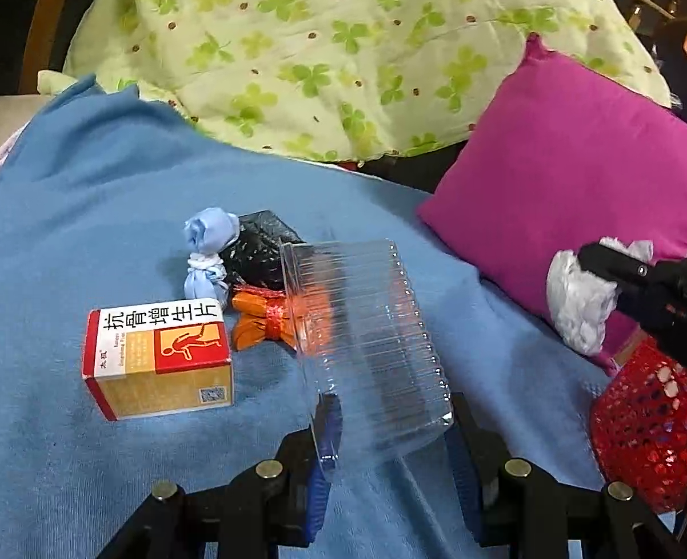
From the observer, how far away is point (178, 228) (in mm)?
326

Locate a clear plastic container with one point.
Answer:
(368,336)

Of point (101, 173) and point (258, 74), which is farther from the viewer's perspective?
point (258, 74)

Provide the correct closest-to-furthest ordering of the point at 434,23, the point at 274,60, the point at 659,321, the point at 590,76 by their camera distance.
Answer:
the point at 659,321 → the point at 590,76 → the point at 434,23 → the point at 274,60

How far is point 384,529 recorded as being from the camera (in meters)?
0.153

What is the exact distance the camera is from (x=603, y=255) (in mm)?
142

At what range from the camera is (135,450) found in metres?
0.150

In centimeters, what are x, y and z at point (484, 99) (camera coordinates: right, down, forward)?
(27.1, -37.4, 60.7)

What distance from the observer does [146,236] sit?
0.983ft

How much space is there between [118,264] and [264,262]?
137 millimetres

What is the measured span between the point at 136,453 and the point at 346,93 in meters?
0.822

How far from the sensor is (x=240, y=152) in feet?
1.889

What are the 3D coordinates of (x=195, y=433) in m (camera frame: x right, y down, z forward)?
(-0.085, 0.083, 0.171)

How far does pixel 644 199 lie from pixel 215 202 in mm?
498

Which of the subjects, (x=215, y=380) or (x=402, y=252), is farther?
(x=402, y=252)

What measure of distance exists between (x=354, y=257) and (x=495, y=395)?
0.225 m

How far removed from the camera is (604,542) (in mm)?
42

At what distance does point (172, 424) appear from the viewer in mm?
170
